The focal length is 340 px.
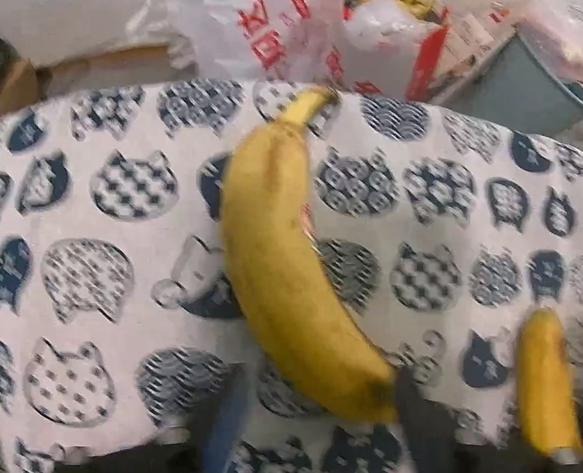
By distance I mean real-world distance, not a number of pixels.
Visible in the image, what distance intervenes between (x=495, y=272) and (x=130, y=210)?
0.193 metres

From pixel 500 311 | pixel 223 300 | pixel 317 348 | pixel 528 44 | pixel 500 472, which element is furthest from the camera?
pixel 528 44

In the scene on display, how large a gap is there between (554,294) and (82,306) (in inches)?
10.47

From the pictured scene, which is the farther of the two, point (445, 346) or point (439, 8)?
point (439, 8)

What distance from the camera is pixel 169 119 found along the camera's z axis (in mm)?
153

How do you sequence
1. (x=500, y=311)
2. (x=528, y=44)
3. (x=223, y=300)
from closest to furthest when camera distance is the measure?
(x=223, y=300)
(x=500, y=311)
(x=528, y=44)

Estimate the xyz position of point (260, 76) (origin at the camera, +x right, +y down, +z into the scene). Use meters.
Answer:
(-0.054, -0.263, 0.509)

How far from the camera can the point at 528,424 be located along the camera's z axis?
13.0 cm

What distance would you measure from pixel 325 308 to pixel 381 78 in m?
0.467

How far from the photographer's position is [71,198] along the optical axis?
0.133 metres

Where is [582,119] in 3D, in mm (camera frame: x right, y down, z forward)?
(549, -259, 446)

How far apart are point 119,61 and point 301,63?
438 mm

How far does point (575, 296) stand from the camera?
6.75 inches

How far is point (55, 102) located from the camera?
5.77 inches

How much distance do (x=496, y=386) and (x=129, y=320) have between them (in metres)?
0.192

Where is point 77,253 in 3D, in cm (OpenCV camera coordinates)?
(-9.4, 0.4, 12.6)

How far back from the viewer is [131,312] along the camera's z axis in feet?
0.421

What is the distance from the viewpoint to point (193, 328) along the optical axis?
0.134 meters

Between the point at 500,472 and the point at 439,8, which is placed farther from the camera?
the point at 439,8

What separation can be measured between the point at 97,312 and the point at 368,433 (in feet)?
0.436

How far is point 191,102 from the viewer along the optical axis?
15.5 cm

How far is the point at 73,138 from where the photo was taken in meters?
0.141

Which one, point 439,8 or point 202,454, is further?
point 439,8
